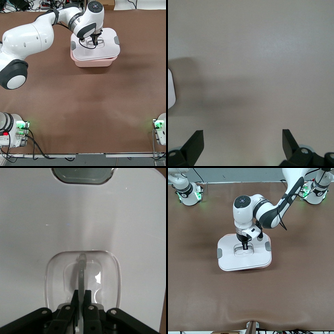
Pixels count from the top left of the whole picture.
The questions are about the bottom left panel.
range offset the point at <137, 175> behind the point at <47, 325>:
0.038 metres
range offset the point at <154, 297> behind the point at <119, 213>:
0.026 metres
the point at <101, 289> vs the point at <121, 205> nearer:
the point at <121, 205>
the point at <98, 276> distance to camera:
0.181 metres
